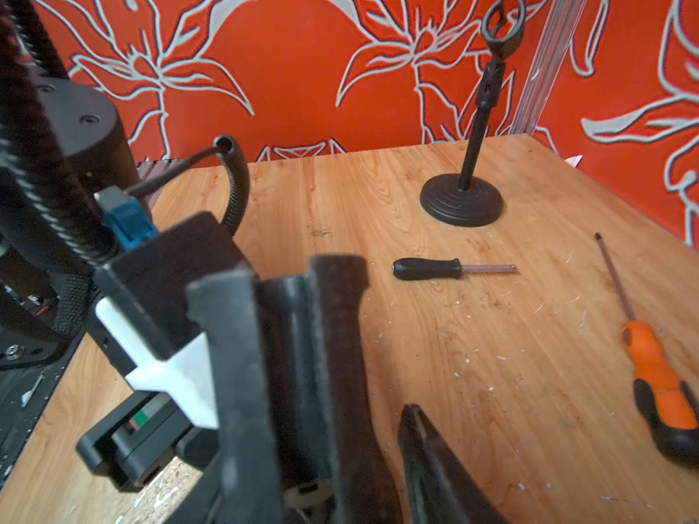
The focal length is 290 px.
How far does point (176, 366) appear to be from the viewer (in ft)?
0.223

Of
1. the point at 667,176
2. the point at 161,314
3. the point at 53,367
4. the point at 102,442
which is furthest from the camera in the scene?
the point at 667,176

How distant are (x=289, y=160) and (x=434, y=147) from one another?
0.288 meters

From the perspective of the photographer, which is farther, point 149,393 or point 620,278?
point 620,278

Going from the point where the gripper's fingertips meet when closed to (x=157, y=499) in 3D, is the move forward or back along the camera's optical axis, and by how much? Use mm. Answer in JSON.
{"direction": "forward", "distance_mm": 110}

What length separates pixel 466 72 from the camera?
57.6 centimetres

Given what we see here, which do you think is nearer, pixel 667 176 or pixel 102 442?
pixel 102 442

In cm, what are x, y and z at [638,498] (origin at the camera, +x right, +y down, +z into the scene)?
(19.6, 15.0, 21.4)

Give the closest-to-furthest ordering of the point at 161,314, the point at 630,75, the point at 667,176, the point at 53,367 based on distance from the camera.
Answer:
the point at 161,314 → the point at 53,367 → the point at 667,176 → the point at 630,75

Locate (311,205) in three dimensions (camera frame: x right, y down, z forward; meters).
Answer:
(-0.061, -0.083, 0.457)

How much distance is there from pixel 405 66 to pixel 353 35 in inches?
4.33

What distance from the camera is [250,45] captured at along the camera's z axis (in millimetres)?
481

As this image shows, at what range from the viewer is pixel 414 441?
8.1 cm

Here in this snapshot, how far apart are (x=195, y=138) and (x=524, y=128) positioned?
27.03 inches

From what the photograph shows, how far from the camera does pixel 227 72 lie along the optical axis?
499 millimetres

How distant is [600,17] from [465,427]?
2.067ft

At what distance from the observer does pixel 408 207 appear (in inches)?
17.71

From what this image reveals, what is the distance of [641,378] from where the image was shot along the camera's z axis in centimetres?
24.8

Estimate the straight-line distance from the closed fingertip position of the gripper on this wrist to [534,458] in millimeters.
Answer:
213

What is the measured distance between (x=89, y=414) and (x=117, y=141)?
24.6 cm

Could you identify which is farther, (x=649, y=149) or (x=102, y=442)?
(x=649, y=149)

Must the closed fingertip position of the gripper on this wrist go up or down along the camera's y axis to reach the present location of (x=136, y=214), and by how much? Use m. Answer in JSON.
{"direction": "up", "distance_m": 0.062}

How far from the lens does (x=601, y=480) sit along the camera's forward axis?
0.723ft

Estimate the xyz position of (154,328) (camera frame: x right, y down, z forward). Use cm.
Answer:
(-4.6, 1.5, 6.7)

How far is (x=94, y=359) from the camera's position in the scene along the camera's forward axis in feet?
0.911

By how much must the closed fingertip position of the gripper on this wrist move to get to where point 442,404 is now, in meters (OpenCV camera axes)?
(0.082, 0.063, 0.158)

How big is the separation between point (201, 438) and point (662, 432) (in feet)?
0.994
